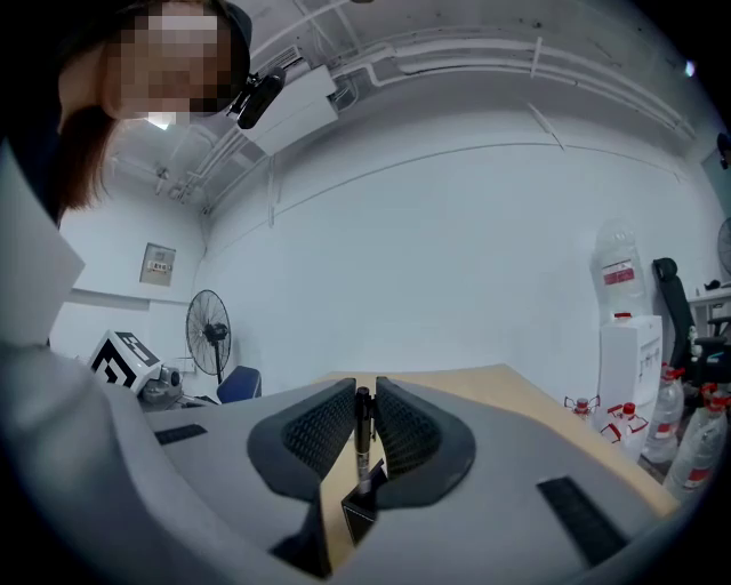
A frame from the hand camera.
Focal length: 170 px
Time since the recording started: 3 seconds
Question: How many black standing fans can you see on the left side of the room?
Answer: There is one black standing fan on the left side.

Question: The spot at pixel (377,234): more than 2 m from the lens or not?
Answer: no

Question: Tell me the distance from the camera to the marker @ (362,435). (in m)
Answer: 0.10 m

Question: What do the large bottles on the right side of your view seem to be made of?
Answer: They seem to be made of clear plastic.

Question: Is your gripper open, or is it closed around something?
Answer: My gripper is closed around a slim, dark, pen-like object.

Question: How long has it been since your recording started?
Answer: It has been 3 seconds since the recording started.

